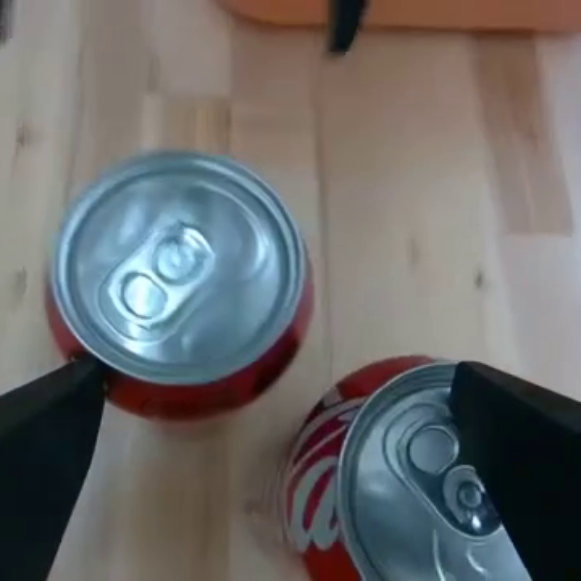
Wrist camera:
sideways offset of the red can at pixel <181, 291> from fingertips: left 2.1 centimeters
